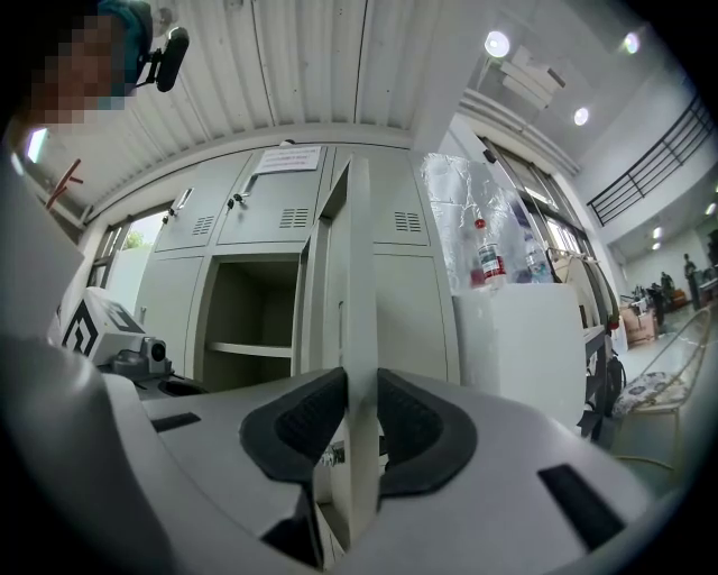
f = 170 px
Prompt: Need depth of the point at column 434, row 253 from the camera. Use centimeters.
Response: approximately 39.6 cm

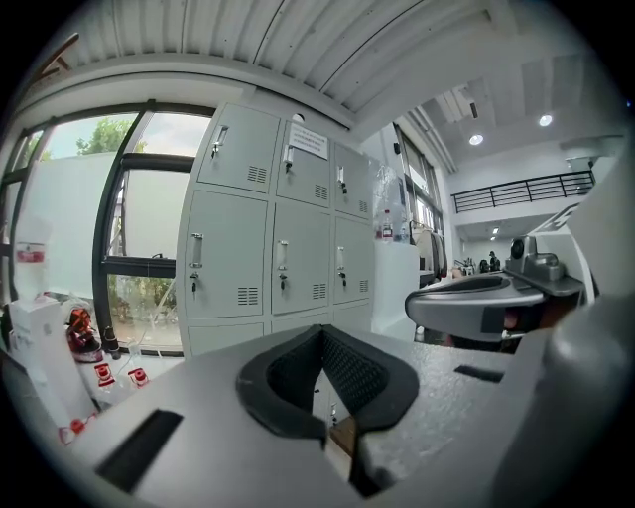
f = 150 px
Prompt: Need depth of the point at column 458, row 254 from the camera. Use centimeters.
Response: approximately 447.0 cm

